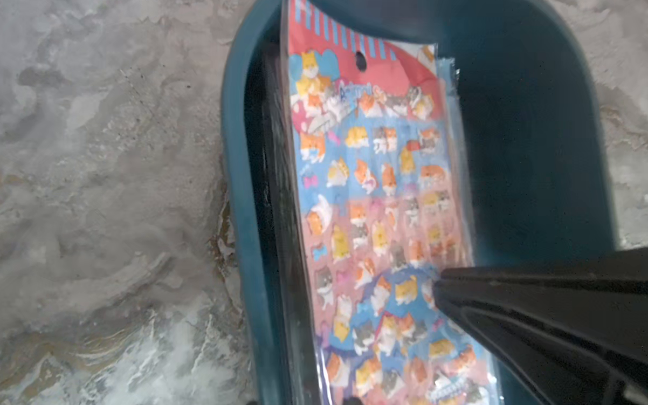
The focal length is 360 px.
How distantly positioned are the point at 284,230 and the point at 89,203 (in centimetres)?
8.1

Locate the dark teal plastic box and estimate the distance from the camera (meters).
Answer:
(524, 103), 0.169 meters

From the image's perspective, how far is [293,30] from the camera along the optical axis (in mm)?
109

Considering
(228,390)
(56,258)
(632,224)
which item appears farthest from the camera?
(632,224)

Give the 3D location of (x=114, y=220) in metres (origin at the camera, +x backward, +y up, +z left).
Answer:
(-0.138, -0.007, 0.083)

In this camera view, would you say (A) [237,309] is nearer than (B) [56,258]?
No

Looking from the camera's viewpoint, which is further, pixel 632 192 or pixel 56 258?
pixel 632 192

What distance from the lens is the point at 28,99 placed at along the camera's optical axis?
0.423 ft

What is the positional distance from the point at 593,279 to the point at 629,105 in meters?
0.253

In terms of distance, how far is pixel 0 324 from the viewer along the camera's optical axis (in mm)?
121

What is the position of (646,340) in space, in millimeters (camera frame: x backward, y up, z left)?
(-100, -34, -85)

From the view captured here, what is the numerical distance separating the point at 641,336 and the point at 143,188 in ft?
0.552

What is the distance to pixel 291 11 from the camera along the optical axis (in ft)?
0.355

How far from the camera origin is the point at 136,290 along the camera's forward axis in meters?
0.140

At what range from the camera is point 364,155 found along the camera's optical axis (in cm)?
13.0

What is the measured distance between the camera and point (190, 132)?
15.2cm

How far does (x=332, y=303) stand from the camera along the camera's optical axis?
0.118 metres

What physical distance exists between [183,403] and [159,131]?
10.5 cm
